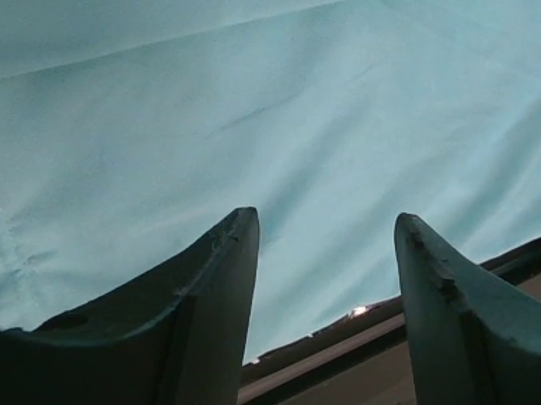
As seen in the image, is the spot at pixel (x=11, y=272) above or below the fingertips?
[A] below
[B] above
A
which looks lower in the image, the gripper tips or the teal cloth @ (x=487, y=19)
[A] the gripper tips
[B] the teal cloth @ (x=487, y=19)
A
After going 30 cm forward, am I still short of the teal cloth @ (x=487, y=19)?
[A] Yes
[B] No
B
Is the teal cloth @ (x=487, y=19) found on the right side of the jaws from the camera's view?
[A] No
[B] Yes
B
